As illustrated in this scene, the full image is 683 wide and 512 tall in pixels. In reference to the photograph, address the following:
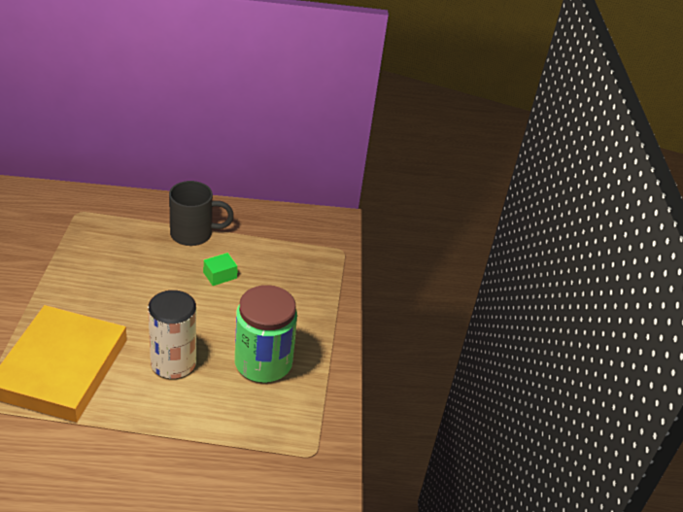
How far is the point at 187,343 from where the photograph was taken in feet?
4.12

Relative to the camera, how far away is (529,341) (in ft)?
4.58

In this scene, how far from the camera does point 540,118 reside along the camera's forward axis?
57.08 inches

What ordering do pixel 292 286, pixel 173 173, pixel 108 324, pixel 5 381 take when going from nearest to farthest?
1. pixel 5 381
2. pixel 108 324
3. pixel 292 286
4. pixel 173 173

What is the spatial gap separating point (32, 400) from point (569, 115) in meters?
0.85

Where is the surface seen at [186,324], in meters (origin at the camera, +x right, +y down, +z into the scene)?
(-0.213, 0.093, 1.229)

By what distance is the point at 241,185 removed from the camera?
184.1cm

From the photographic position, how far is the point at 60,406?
1205mm

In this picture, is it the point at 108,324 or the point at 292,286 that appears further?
the point at 292,286

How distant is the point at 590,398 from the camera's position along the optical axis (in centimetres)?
110.3

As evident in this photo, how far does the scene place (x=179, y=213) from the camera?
147.2cm

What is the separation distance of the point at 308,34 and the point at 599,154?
0.67 m

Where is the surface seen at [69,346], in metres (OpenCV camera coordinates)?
(-0.388, 0.129, 1.280)

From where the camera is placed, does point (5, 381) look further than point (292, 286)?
No

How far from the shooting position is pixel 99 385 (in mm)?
1271

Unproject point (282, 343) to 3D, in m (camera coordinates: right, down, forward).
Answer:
(-0.083, 0.123, 1.259)

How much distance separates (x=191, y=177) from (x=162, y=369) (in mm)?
639

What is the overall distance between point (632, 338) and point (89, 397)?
0.73 meters

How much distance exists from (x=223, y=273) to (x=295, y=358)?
19.8 cm

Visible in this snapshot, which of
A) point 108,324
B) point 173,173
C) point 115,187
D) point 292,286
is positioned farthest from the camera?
point 173,173

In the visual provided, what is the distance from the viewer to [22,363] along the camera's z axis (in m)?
1.25

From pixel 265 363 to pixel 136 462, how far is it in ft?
0.73
